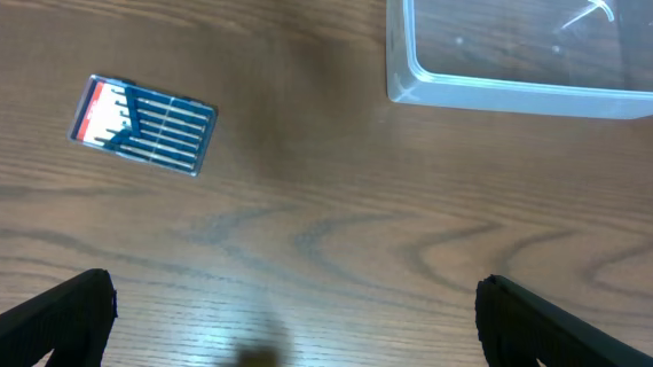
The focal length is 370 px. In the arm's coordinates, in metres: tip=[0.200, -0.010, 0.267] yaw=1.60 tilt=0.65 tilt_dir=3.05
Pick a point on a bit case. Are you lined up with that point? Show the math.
Bit case: at (143, 126)
Spot straight below the gripper: (270, 248)
Gap right in the image ~ -0.129 m
Gap up in the image ~ 0.119 m
Image right, in the arm's axes = (cos(yaw), sin(yaw)) = (cos(1.60), sin(1.60)) = (-0.029, 1.000)
Image up, in the arm's axes = (-sin(yaw), cos(yaw)) = (-1.000, -0.029)
Move = gap right * image right + gap up * image up = -0.129 * (-0.029, 1.000) + 0.119 * (-1.000, -0.029) = (-0.115, -0.132) m
New position = tip + move = (0.200, -0.010) + (-0.115, -0.132) = (0.085, -0.142) m
Length of the move = sqrt((-0.115)**2 + (-0.132)**2) = 0.175 m
Lined up (within 0.02 m)? 0.175 >= 0.02, so no
